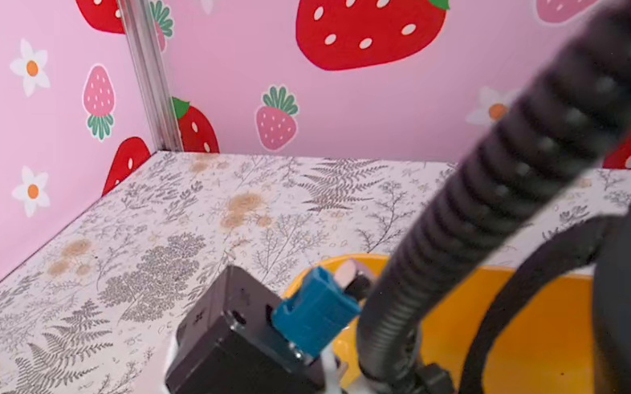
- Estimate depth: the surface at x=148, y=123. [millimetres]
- 895 mm
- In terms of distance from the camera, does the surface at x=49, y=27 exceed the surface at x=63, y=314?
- Yes
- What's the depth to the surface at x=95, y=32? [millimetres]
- 781 mm
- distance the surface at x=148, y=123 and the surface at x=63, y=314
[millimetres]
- 433 mm
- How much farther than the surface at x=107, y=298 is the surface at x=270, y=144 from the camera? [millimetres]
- 325 mm
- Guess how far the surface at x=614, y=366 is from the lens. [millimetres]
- 108 mm
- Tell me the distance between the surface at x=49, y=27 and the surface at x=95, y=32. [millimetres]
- 85 mm
